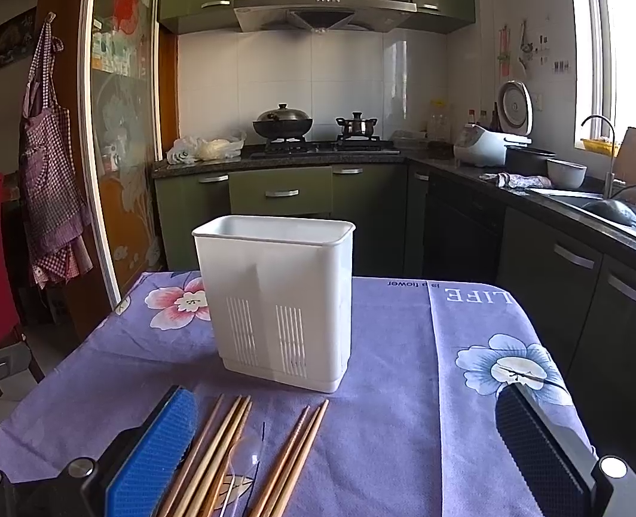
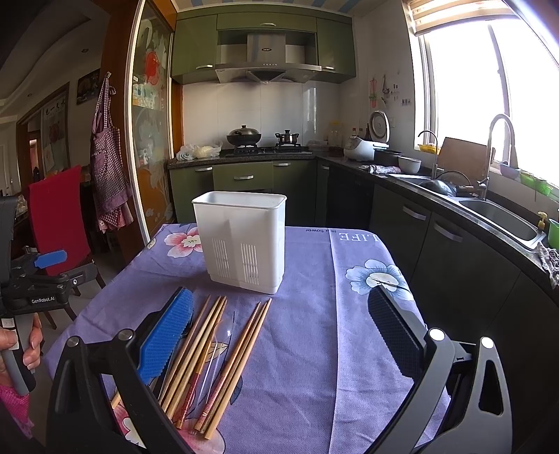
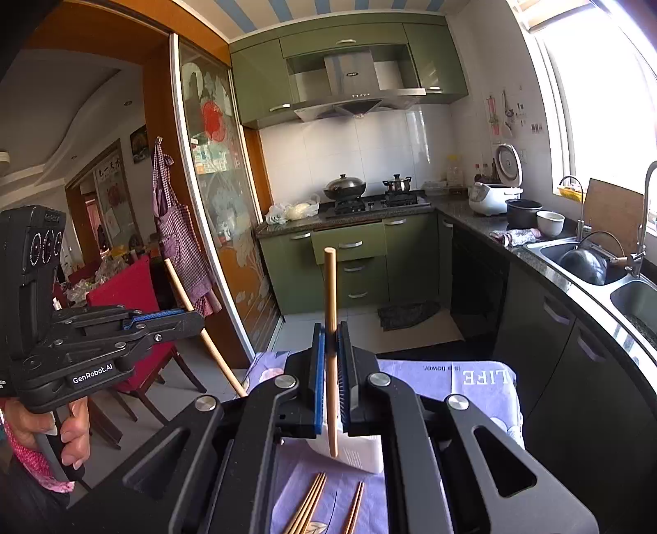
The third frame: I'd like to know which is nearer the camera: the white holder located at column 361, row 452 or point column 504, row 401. That would be the white holder located at column 361, row 452.
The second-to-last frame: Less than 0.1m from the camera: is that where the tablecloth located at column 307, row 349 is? No.
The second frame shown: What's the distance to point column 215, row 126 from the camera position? Roughly 1.988m from the viewpoint.
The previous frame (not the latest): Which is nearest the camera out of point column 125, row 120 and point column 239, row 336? That's point column 239, row 336.
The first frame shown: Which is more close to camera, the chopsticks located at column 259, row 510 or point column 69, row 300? That would be the chopsticks located at column 259, row 510.
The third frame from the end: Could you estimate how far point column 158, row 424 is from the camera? 0.087m or so.
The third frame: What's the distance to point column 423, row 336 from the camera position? Point column 423, row 336 sits about 1.601m away.
